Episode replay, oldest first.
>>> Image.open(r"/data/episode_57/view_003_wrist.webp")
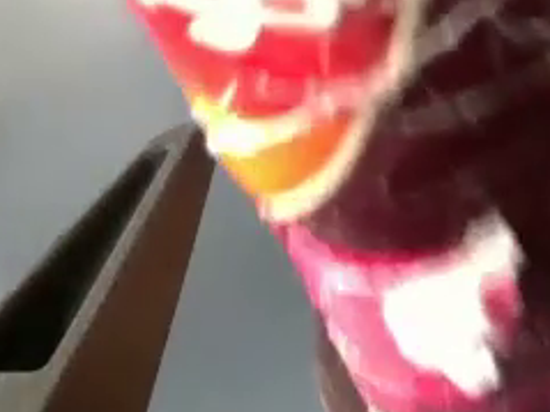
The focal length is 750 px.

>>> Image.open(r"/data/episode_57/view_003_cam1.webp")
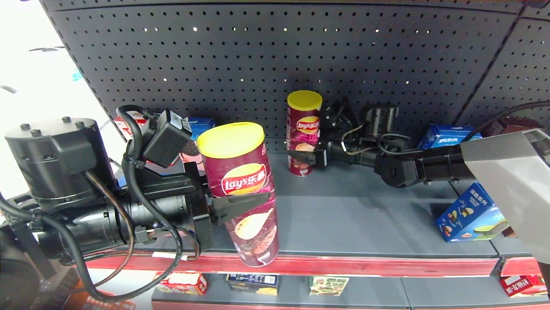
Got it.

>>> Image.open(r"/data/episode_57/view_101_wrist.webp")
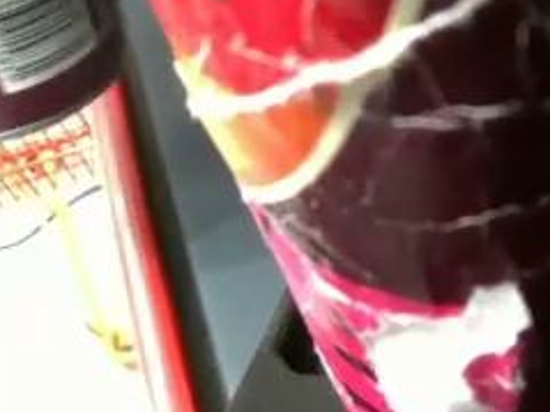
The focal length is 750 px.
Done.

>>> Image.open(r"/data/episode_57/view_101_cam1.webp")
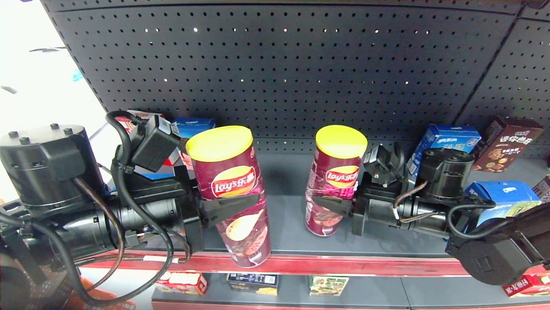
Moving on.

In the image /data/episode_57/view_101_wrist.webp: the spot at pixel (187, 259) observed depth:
239 millimeters
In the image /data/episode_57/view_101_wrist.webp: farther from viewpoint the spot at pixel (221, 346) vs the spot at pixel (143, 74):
the spot at pixel (143, 74)
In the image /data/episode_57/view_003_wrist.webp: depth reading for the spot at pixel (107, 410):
92 millimeters
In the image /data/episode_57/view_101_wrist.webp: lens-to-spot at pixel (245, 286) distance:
228 millimeters
